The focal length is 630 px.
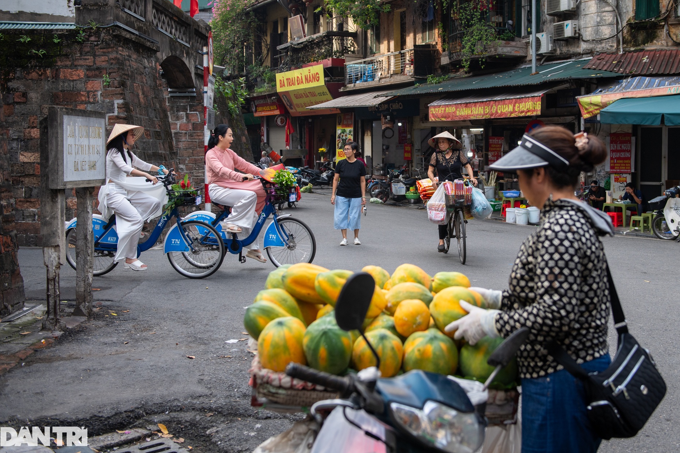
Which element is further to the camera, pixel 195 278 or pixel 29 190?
pixel 29 190

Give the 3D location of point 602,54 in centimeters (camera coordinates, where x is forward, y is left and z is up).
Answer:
(1525, -632, 414)

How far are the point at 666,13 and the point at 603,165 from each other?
3.57 m

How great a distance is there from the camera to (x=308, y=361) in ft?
7.20

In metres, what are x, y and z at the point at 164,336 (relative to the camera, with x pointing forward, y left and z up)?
(5.49, 1.52, -0.96)

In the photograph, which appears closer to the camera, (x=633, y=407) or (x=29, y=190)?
(x=633, y=407)

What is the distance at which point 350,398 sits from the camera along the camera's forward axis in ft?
5.90

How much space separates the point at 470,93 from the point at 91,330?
14.6 metres

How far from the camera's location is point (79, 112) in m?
5.90

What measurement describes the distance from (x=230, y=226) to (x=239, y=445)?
475cm

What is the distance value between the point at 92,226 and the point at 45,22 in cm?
605

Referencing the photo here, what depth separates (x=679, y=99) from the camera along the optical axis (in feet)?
39.7

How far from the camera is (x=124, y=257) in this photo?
299 inches

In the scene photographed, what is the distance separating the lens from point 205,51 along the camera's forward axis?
37.4ft

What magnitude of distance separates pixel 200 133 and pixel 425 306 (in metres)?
14.3

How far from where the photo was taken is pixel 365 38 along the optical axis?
2672cm

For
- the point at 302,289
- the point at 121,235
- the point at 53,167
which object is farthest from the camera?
the point at 121,235

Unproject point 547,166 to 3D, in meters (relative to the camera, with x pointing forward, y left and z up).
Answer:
(2.16, -0.71, 0.20)

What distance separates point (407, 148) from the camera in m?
24.0

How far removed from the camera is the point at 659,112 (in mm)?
11516

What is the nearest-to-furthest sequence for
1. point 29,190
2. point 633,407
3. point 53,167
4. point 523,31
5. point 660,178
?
1. point 633,407
2. point 53,167
3. point 29,190
4. point 660,178
5. point 523,31

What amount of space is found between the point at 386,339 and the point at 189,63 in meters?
14.3
